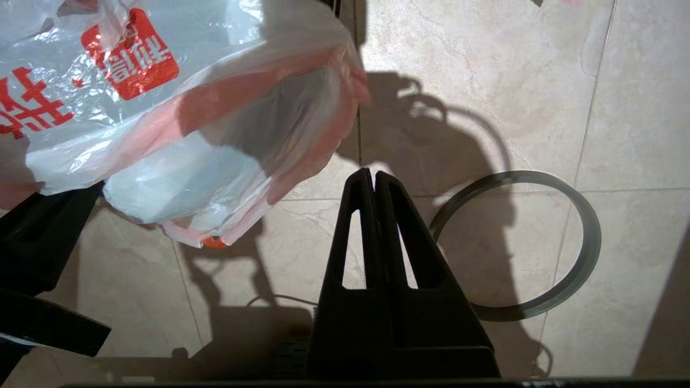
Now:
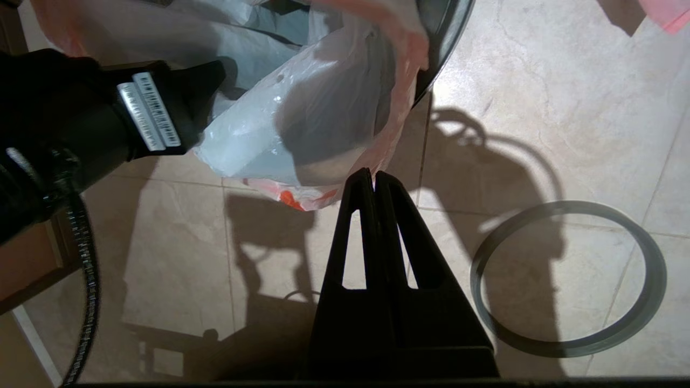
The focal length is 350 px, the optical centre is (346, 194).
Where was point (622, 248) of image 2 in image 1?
[559, 209]
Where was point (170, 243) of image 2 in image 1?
[117, 269]
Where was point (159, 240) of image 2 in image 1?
[106, 268]
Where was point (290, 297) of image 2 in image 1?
[252, 304]
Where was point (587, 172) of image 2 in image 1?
[518, 142]
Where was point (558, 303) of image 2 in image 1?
[513, 268]
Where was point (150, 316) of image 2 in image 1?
[111, 346]
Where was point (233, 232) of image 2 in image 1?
[182, 248]
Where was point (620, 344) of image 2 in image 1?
[570, 297]
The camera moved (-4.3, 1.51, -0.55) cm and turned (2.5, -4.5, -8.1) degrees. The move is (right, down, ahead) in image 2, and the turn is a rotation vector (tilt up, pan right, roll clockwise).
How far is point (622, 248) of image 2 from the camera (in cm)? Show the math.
In image 1: (559, 209)
Lens distortion: small
Without the rotation = (559, 209) rotated by (-2.5, 4.5, 8.1) degrees = (594, 259)
Shift in x = 594 − 622 = -28 px
Pixels from centre = 594 − 346 = 248 px
Depth = (focal length × move right − pixels from centre × move ahead) / shift = (350 × (-4.3) − 248 × (-0.55)) / (-28) = (-1505 − (-136.4)) / (-28) = -1368.6 / (-28) = 48.9 cm
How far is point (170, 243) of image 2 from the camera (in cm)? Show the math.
In image 1: (117, 269)
Lens distortion: small
Without the rotation = (117, 269) rotated by (-2.5, 4.5, 8.1) degrees = (144, 251)
Shift in x = 144 − 170 = -26 px
Pixels from centre = 144 − 346 = -202 px
Depth = (focal length × move right − pixels from centre × move ahead) / shift = (350 × (-4.3) − (-202) × (-0.55)) / (-26) = (-1505 − 111.1) / (-26) = -1616.1 / (-26) = 62.2 cm
